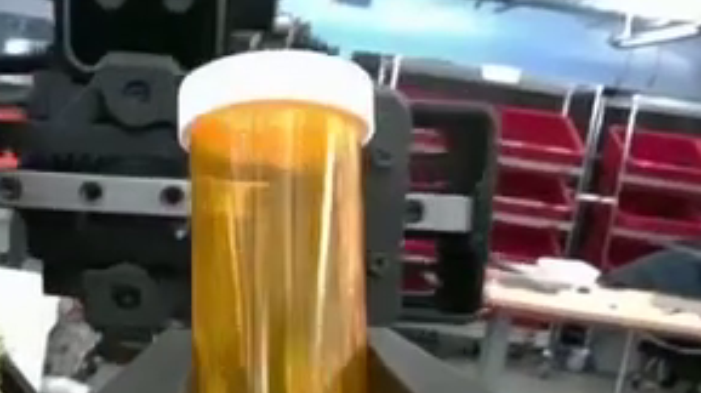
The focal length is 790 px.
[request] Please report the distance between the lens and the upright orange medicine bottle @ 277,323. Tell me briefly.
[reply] Relative to the camera, the upright orange medicine bottle @ 277,323 sits at a depth of 3.8in.
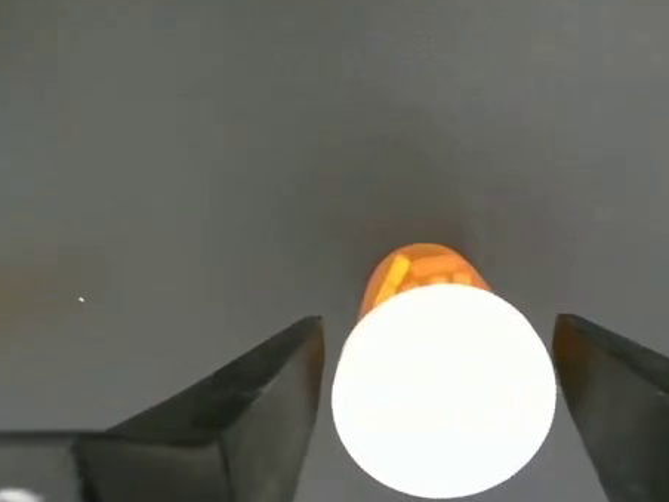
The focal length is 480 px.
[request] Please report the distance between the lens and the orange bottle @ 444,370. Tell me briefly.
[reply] Relative to the camera, the orange bottle @ 444,370 sits at a depth of 3.7in.
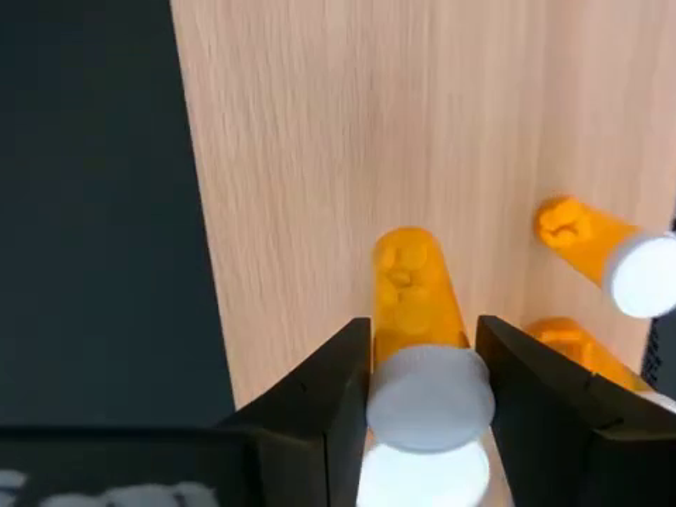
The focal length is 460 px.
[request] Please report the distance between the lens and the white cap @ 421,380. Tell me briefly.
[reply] Relative to the camera, the white cap @ 421,380 sits at a depth of 3.4in.
